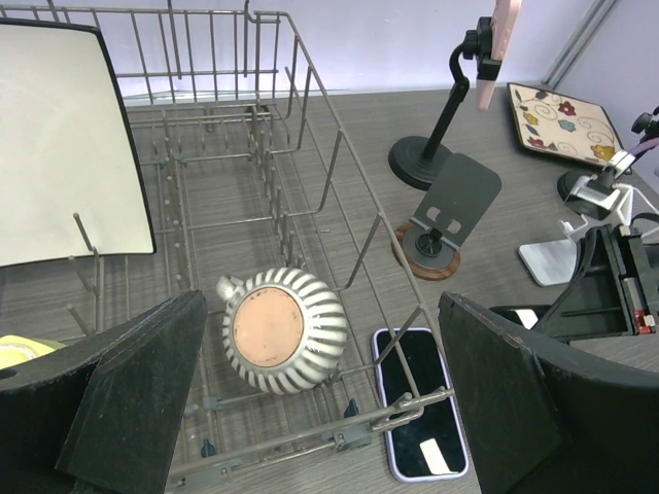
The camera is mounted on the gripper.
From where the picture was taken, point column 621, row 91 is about 785 millimeters away.
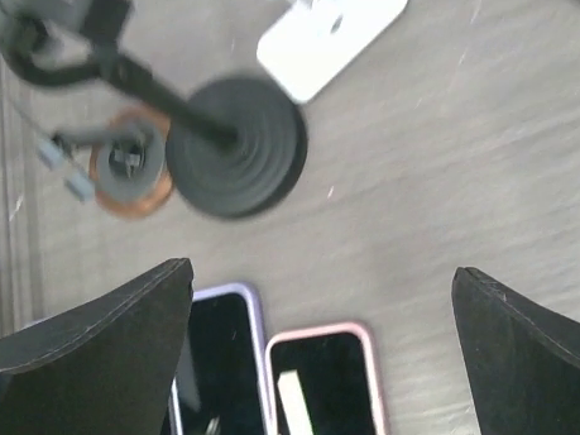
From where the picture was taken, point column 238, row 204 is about 361 millimeters away.
